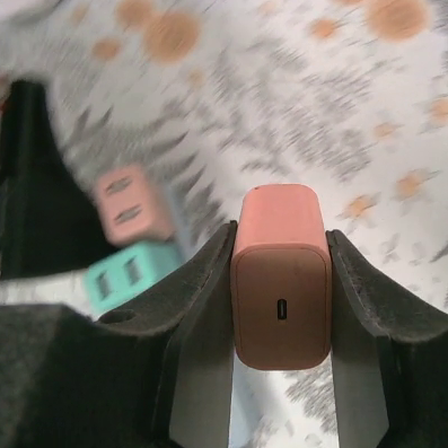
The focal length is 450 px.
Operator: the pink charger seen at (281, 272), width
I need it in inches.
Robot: 0.9 inches
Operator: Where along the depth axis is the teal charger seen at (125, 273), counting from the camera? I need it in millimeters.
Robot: 233 millimeters
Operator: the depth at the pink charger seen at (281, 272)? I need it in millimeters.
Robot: 114 millimeters
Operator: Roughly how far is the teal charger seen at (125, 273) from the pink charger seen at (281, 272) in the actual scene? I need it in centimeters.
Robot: 14.8 centimeters
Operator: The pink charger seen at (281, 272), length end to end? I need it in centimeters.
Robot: 6.0 centimeters
